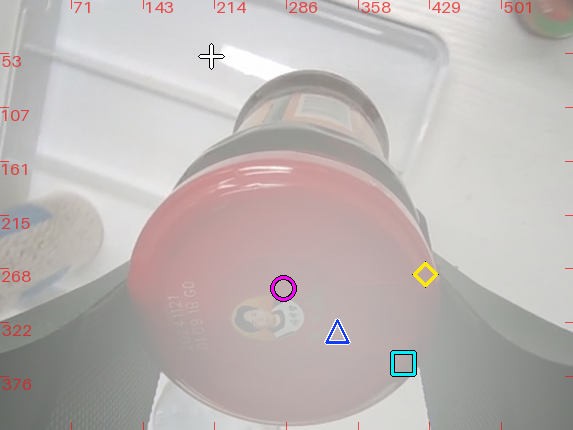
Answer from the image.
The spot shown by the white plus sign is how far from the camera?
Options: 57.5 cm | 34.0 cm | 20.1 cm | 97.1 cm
34.0 cm
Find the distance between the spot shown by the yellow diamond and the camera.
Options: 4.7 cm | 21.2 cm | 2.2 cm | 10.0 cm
10.0 cm
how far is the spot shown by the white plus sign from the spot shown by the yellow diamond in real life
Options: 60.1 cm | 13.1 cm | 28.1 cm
28.1 cm
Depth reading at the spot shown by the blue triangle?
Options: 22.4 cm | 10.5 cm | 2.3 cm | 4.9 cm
10.5 cm
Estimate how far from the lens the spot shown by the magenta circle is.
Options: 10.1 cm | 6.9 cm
10.1 cm
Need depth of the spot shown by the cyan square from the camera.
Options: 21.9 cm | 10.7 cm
10.7 cm
